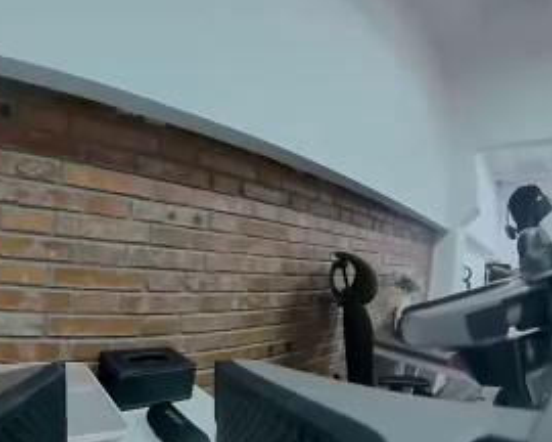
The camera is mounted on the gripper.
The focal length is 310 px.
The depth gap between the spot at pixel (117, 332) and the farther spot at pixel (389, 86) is 99.0 cm.
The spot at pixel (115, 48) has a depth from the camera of 49.6 cm.
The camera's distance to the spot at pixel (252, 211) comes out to 99.1 cm.
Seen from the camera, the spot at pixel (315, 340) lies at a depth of 130.5 cm.
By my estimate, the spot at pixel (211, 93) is 68.7 cm from the camera.
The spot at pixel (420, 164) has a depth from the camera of 196.6 cm.
